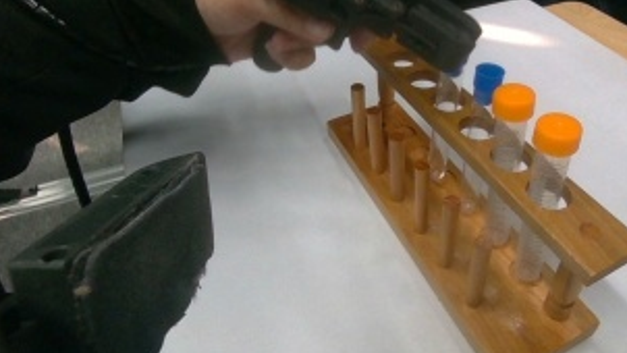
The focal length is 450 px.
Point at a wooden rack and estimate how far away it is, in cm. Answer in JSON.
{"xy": [522, 322], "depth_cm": 25.1}
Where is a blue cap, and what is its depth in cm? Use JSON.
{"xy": [488, 71], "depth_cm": 24.9}
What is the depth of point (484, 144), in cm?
25.9
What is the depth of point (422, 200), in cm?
27.9
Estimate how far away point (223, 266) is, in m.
0.301
